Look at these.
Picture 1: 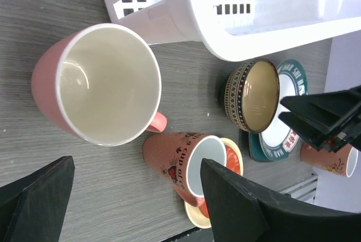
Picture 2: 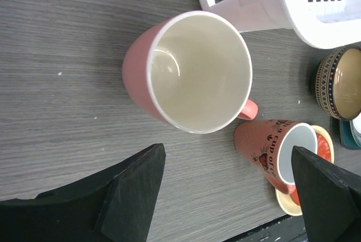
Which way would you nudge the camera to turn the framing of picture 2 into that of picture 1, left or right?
right
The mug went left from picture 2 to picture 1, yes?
yes
